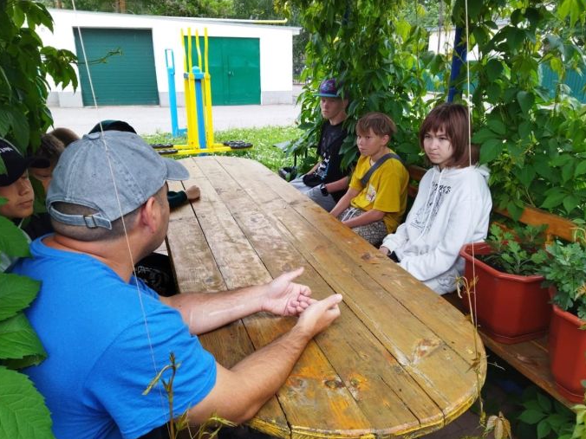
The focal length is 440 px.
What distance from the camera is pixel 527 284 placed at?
63.2 inches

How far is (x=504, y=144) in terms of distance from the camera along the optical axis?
202 cm

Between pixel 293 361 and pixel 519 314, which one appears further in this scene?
pixel 519 314

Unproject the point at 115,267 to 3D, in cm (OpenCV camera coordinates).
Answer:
(-44, 12, 108)

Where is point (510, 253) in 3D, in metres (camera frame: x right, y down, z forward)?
(0.86, 0.13, 1.74)

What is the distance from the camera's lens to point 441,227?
6.98ft

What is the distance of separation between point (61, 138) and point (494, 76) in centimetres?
243

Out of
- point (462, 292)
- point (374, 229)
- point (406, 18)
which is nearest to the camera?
point (462, 292)

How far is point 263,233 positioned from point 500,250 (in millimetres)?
1041

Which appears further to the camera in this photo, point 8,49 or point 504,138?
point 504,138

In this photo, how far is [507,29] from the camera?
198 cm

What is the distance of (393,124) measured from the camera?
273cm

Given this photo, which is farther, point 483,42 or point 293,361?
point 483,42

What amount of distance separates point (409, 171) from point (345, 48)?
1.16 meters

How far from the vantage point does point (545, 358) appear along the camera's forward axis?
64.0 inches

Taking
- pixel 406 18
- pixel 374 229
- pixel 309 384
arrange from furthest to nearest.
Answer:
pixel 406 18 → pixel 374 229 → pixel 309 384

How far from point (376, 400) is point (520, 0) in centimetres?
200

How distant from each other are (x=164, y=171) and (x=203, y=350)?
461mm

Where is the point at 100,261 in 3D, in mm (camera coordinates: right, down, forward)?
(-448, 99, 1017)

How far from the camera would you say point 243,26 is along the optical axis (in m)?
15.0

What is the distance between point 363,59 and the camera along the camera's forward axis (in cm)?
312

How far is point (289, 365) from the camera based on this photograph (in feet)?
3.60

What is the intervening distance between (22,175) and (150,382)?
36.2 inches
